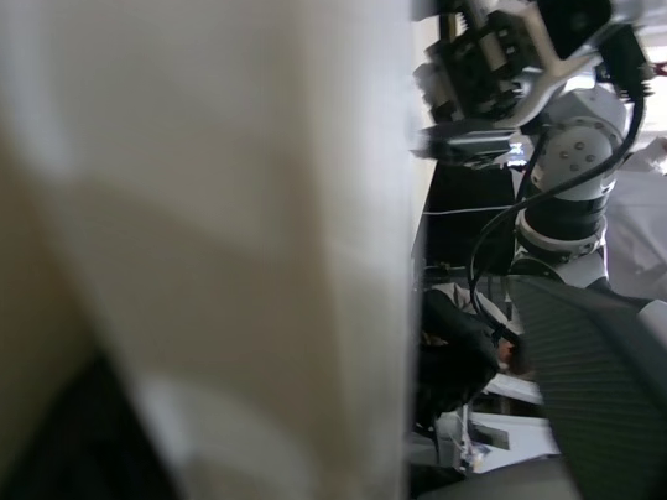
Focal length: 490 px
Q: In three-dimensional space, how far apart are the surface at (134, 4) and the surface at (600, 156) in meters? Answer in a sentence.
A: The vector from the surface at (134, 4) to the surface at (600, 156) has a length of 0.305m.
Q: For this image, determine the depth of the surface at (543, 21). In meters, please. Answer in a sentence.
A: From the look of it, the surface at (543, 21) is 0.232m from the camera.
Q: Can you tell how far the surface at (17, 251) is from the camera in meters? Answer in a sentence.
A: The distance from the camera to the surface at (17, 251) is 0.085m.
